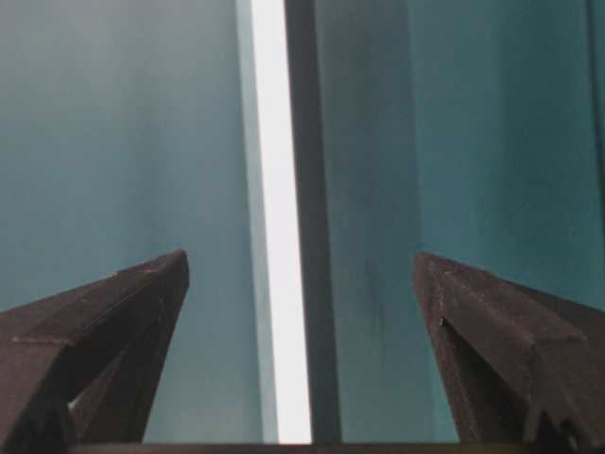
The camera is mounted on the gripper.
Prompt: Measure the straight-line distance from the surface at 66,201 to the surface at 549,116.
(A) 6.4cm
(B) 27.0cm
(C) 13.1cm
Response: (B)

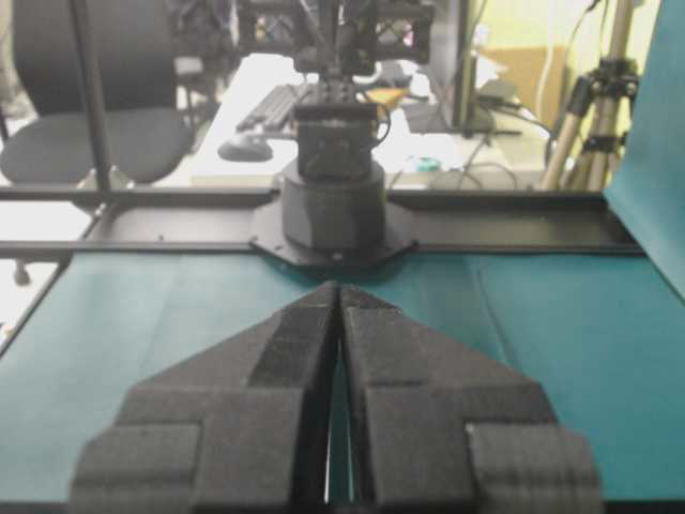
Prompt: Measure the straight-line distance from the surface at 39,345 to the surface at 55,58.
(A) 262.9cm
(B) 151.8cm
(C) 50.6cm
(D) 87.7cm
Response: (B)

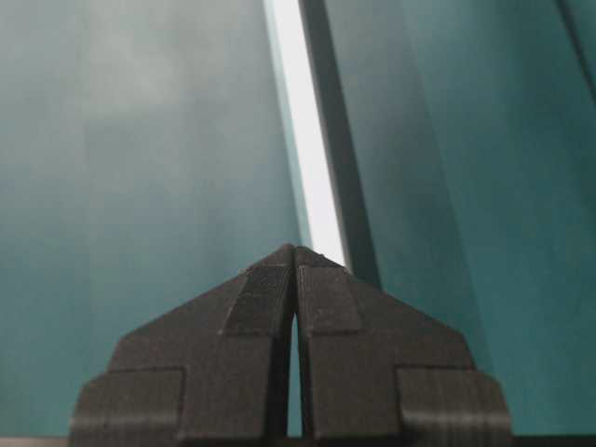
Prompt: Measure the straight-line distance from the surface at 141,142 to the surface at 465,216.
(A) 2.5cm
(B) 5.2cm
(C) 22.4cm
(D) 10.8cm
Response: (C)

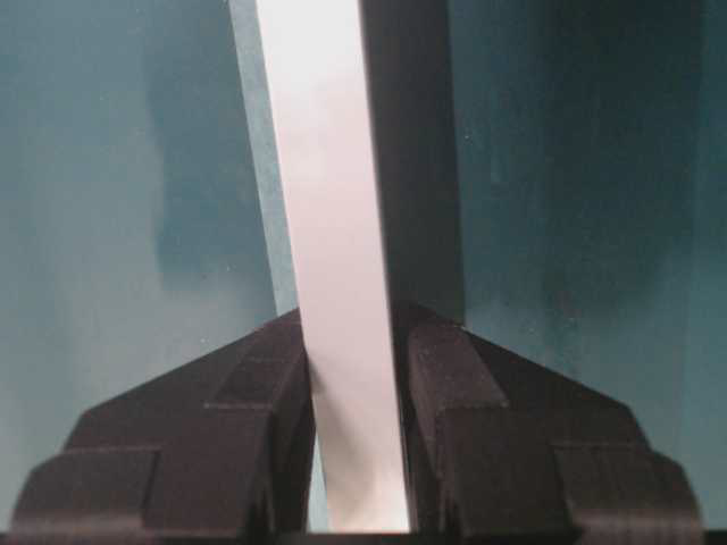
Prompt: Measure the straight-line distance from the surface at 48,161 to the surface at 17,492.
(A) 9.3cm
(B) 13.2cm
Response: (A)

